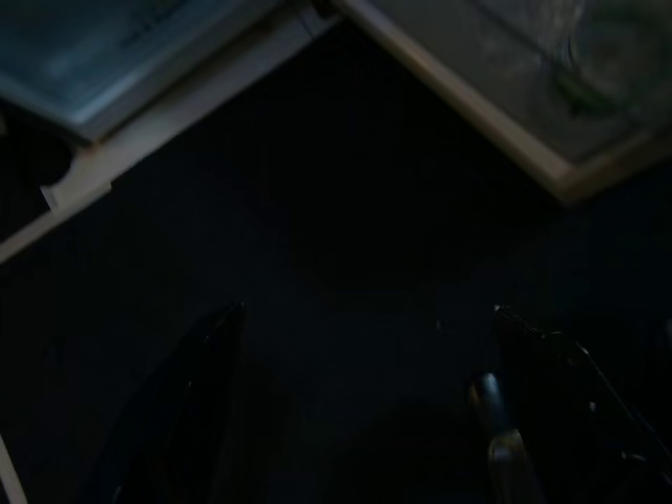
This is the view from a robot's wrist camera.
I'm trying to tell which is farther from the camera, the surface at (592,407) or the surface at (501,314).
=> the surface at (501,314)
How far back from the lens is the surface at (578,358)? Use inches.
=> 3.3 in
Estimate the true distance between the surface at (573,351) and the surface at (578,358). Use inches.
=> 0.1 in
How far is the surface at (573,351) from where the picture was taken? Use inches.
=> 3.4 in
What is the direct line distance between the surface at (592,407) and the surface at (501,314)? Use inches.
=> 1.2 in
